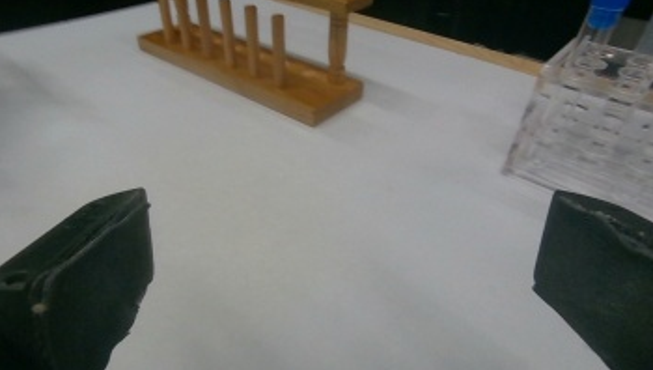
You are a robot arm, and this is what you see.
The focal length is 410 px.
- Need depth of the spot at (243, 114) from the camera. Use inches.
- 12.7in.
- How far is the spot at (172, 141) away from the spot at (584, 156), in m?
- 0.271m.
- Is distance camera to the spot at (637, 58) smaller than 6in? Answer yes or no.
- No.
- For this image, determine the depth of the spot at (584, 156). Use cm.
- 25.6cm.
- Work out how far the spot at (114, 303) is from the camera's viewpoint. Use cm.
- 6.9cm.
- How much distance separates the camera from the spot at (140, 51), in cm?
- 41.9cm.
